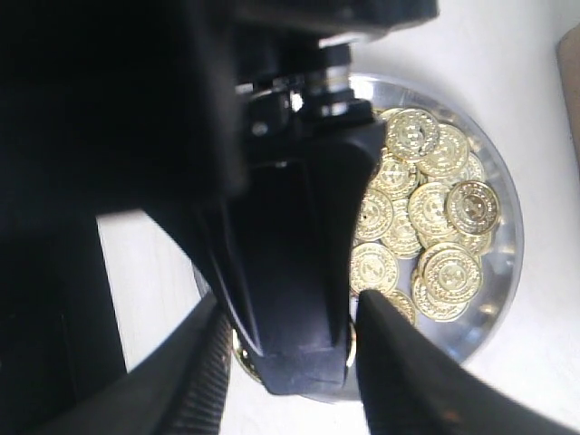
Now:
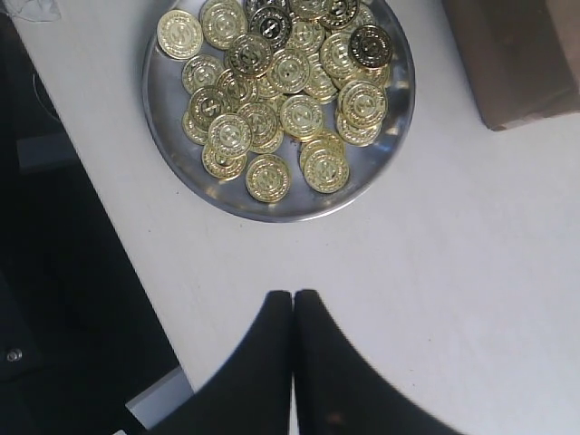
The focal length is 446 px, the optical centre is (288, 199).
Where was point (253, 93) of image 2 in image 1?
hidden
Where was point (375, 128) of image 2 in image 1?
[460, 306]
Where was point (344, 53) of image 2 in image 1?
[439, 208]
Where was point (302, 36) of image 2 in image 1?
[391, 177]
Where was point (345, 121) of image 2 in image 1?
[424, 288]
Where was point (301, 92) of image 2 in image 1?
[376, 241]
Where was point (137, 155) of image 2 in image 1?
[170, 274]
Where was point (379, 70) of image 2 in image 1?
[478, 237]
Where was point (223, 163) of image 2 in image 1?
hidden
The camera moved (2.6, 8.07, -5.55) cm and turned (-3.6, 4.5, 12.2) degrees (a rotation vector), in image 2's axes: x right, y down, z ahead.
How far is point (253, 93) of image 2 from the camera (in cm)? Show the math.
Same point in image 1: hidden, so can't triangulate
Estimated depth ≈ 33.9 cm
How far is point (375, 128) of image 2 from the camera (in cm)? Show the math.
Same point in image 1: (460, 306)
Lens distortion: small
Without the rotation = (460, 306) rotated by (3.6, -4.5, -12.2) degrees = (434, 241)
Shift in y = 241 - 128 = 113 px
Pixels from centre = 241 - 199 = 42 px
Depth = (focal length · move down - pixels from centre · move ahead) / shift = (446 · 8.07 - 42 · (-5.55)) / 113 = (3599.22 - (-233.1)) / 113 = 3832.32 / 113 = 33.9 cm
